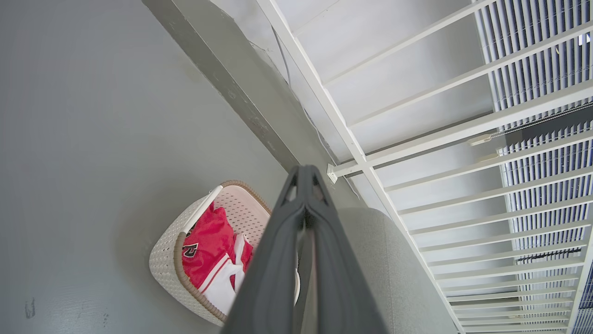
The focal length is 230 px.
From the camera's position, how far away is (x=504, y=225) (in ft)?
3.68

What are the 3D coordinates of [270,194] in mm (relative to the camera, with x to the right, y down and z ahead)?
(-84, 118, 771)

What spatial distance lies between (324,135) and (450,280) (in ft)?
4.21

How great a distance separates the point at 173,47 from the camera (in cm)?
62.7

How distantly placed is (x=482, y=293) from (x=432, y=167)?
3.545 ft

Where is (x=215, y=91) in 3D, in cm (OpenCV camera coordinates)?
(-25.2, -21.4, 70.9)

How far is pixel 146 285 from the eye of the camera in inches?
15.79

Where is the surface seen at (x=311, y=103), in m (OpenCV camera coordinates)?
(0.074, -0.268, 1.075)

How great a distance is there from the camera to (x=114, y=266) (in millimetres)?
371

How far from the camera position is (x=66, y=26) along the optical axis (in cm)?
41.6

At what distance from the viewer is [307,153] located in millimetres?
938

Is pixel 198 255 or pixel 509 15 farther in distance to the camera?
pixel 509 15

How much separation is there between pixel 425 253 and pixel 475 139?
2.525ft

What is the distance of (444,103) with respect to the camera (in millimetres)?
978

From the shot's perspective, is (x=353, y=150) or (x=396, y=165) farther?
(x=396, y=165)

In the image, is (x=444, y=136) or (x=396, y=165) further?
(x=396, y=165)

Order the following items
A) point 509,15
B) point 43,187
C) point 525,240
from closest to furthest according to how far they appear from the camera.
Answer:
1. point 43,187
2. point 509,15
3. point 525,240

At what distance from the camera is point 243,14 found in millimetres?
797

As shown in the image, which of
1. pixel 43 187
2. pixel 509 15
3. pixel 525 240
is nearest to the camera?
pixel 43 187

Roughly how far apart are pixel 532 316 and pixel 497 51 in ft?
6.05

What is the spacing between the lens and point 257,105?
74.9 cm

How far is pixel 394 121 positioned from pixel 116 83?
104.5 cm

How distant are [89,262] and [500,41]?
1.10 m
